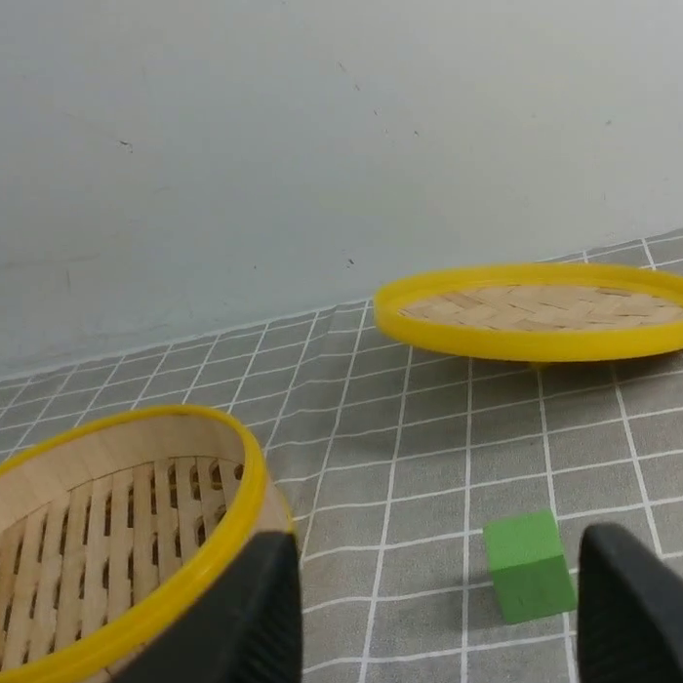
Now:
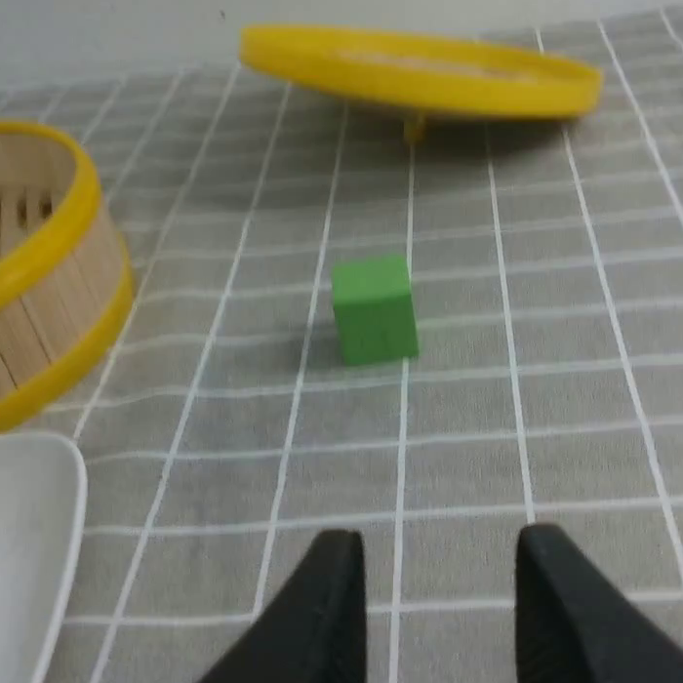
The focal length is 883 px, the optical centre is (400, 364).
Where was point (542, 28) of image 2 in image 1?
[648, 239]
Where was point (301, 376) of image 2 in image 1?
[465, 634]
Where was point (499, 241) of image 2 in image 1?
[639, 475]
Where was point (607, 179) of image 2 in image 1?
out of view
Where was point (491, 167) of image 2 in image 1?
[618, 391]
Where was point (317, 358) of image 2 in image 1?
[477, 613]
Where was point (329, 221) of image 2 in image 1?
[469, 463]
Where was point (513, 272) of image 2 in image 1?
[658, 507]
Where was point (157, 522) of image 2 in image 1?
out of view
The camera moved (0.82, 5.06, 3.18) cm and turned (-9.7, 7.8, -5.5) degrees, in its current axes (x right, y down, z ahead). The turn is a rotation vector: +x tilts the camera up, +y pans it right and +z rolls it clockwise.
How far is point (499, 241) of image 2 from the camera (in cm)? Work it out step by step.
Match in image 1: (639, 475)
Lens distortion: small
With the camera's turn undone = (639, 475) rotated by (9.7, -7.8, 5.5) degrees = (508, 340)
Shift in y = 340 - 241 = 99 px
Pixels from centre = 340 - 364 = -24 px
Depth = (focal length * move down - pixels from centre * move ahead) / shift = (883 * 5.06 - (-24) * 3.18) / 99 = (4467.98 - (-76.32)) / 99 = 4544.3 / 99 = 45.9 cm
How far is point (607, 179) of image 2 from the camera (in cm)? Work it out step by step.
Match in image 1: out of view, so can't triangulate
Depth: about 49.7 cm
